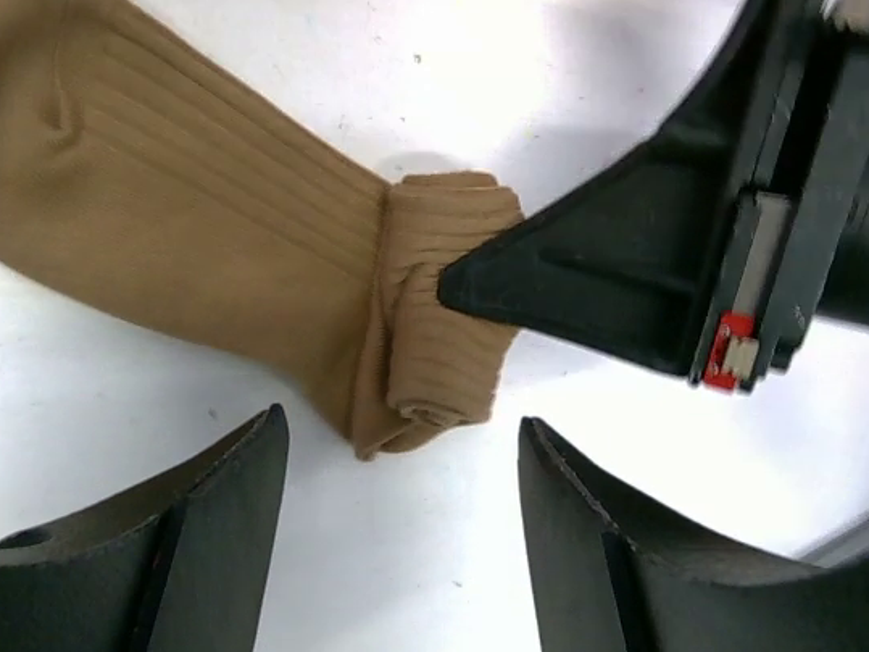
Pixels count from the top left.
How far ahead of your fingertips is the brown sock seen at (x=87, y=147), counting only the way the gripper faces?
approx. 2.5 in
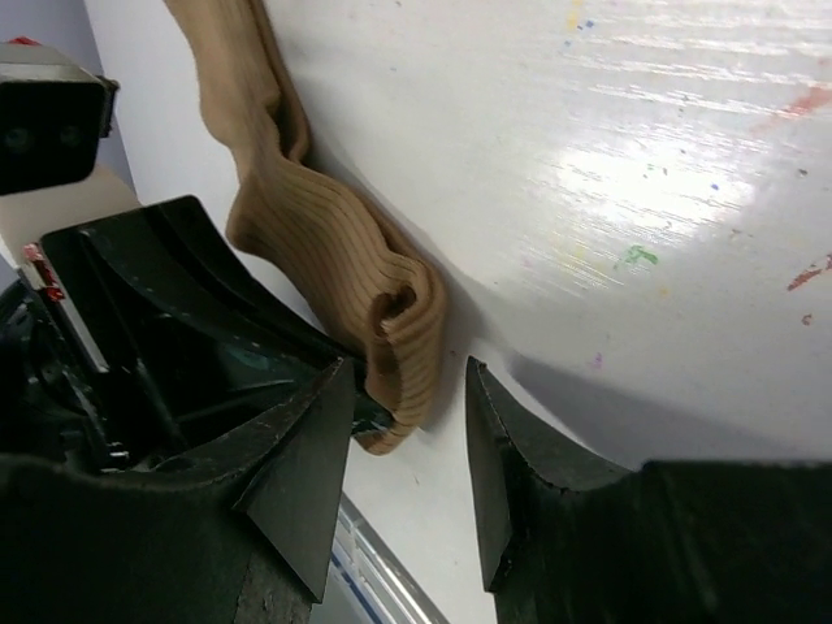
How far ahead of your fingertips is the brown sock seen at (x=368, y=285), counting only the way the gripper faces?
approx. 1.6 in
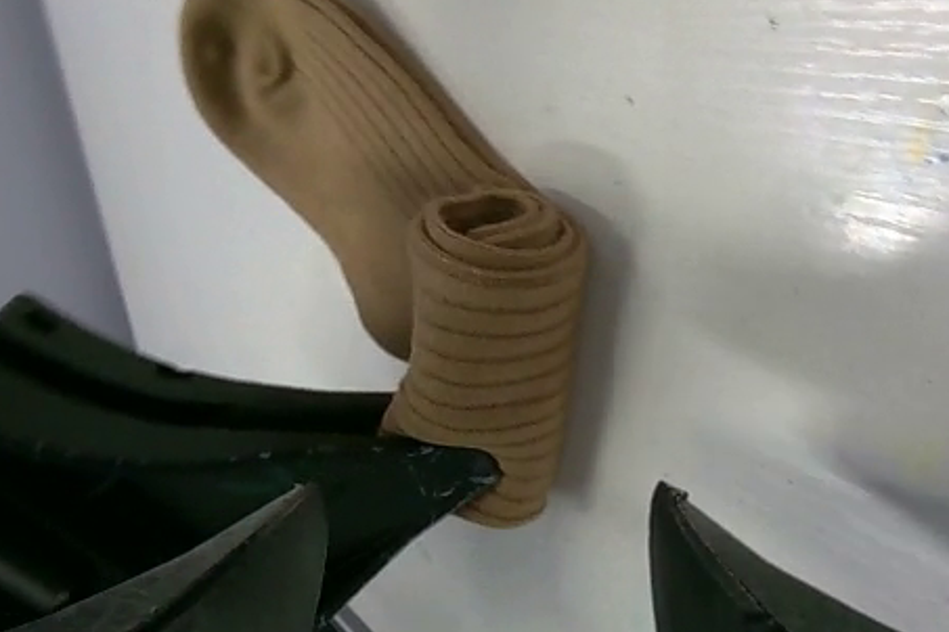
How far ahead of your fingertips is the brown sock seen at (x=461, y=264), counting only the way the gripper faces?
approx. 2.1 in
